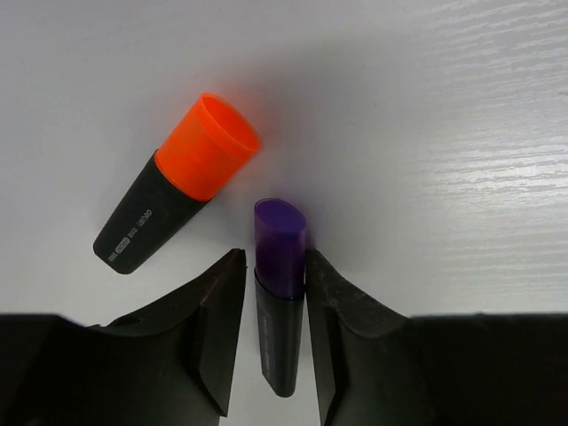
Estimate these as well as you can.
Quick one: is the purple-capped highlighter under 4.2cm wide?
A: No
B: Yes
B: Yes
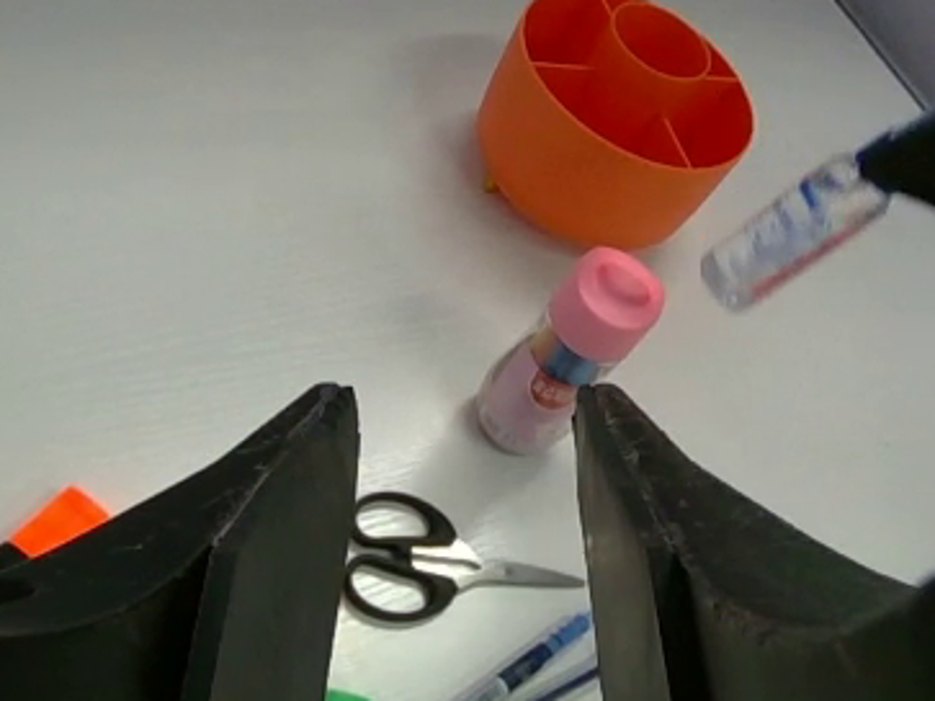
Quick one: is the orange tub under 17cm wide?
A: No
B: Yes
B: Yes
